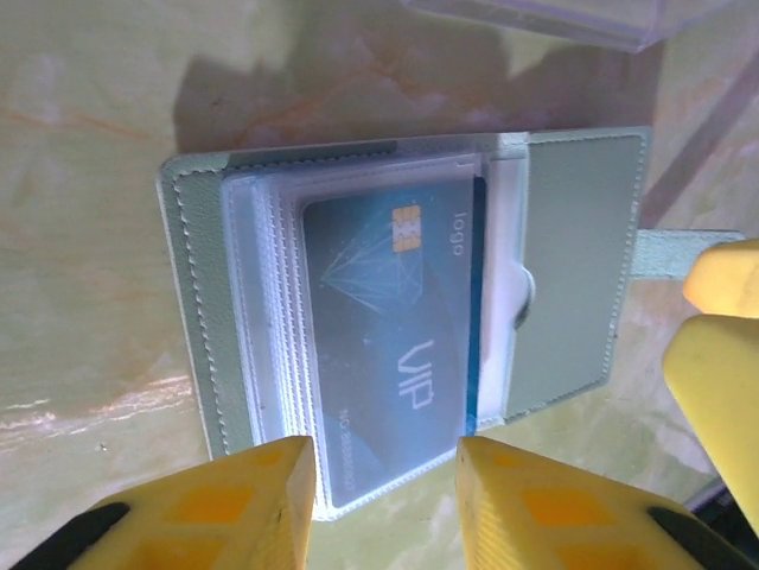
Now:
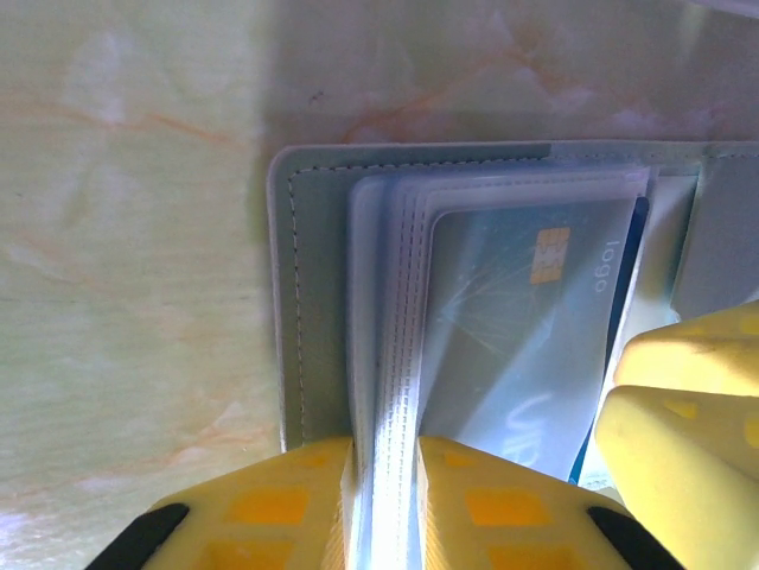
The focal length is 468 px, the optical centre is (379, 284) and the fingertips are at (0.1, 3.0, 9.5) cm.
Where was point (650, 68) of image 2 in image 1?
[489, 77]
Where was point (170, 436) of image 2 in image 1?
[110, 382]
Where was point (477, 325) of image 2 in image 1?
[355, 289]
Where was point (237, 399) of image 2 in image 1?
[167, 350]
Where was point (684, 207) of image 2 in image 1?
[520, 183]
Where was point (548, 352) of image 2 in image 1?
[423, 306]
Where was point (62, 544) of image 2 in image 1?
[18, 479]
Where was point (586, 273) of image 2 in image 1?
[443, 240]
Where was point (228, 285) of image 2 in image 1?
[153, 253]
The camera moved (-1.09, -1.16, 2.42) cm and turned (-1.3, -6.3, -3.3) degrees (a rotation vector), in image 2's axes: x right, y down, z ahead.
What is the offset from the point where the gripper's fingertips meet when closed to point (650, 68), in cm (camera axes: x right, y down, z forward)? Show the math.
In image 1: (489, 77)
Lens distortion: small
Without the rotation = (489, 77) rotated by (1.3, 6.3, 3.3) degrees = (559, 65)
Disparity in x = 559 - 650 = -91 px
Pixels from centre = 559 - 379 = 180 px
Depth = (focal length * move right - pixels from centre * move ahead) / disparity = (468 * (-1.09) - 180 * 2.42) / (-91) = (-510.12 - 435.6) / (-91) = -945.72 / (-91) = 10.4 cm
Right of the camera = (x - centre x) * depth / focal length = (650 - 379) * 10.4 / 468 = 6.0 cm
Down from the camera = (y - centre y) * depth / focal length = (68 - 284) * 10.4 / 468 = -4.8 cm
Offset = (right, down, depth) - fingertips = (6.0, -4.8, 10.4) - (0.1, 3.0, 9.5) = (5.9, -7.8, 0.9) cm
Is that point where the fingertips would close? no
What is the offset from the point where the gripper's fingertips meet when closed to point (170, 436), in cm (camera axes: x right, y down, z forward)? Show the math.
In image 1: (110, 382)
Lens distortion: small
Without the rotation = (110, 382) rotated by (1.3, 6.3, 3.3) degrees = (171, 353)
Disparity in y = 353 - 436 = -83 px
Pixels from centre = 353 - 284 = 69 px
Depth = (focal length * move down - pixels from centre * move ahead) / disparity = (468 * (-1.16) - 69 * 2.42) / (-83) = (-542.88 - 166.98) / (-83) = -709.86 / (-83) = 8.6 cm
Right of the camera = (x - centre x) * depth / focal length = (170 - 379) * 8.6 / 468 = -3.8 cm
Down from the camera = (y - centre y) * depth / focal length = (436 - 284) * 8.6 / 468 = 2.8 cm
Offset = (right, down, depth) - fingertips = (-3.8, 2.8, 8.6) - (0.1, 3.0, 9.5) = (-3.9, -0.2, -0.9) cm
Is that point where the fingertips would close? maybe
